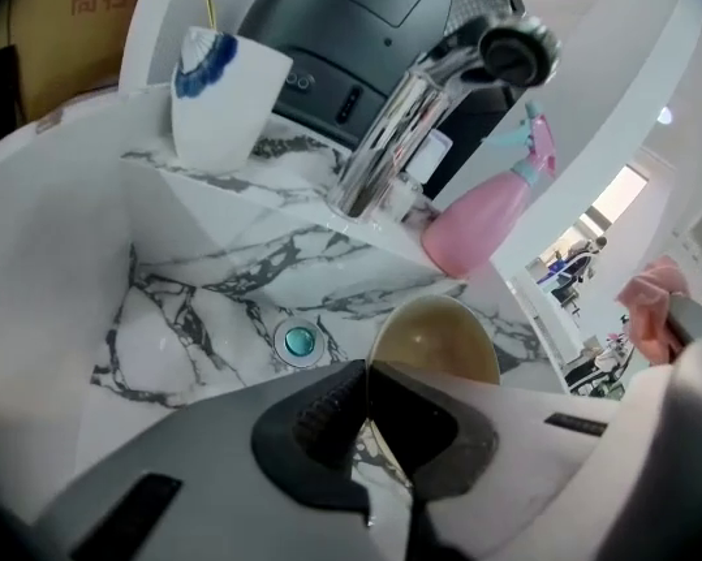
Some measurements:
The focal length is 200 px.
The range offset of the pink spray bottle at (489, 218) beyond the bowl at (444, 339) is 4 centimeters.
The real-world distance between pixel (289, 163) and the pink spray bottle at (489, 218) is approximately 22 centimeters.
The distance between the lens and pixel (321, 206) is 17 centimeters.
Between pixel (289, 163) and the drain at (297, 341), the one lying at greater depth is the drain at (297, 341).
